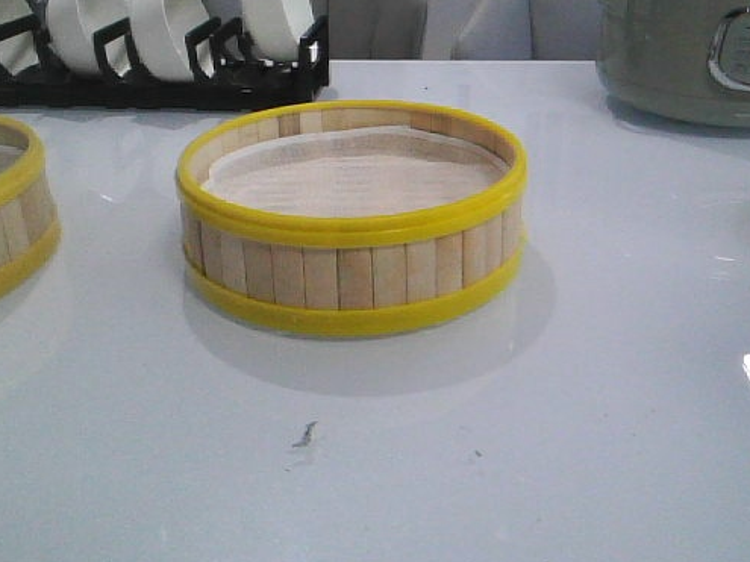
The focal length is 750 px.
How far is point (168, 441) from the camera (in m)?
0.336
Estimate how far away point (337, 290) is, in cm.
39.0
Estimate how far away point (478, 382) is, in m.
0.373
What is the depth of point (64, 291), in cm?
45.4
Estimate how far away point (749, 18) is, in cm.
62.8
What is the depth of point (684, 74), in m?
0.668
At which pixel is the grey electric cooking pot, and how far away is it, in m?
(740, 56), 0.636 m
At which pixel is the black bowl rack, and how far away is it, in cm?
(17, 70), 85.4 cm
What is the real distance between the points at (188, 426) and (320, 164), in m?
0.254
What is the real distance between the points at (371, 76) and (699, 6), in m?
0.398
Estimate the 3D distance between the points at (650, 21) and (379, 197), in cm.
34.2
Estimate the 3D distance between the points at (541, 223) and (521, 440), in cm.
22.5
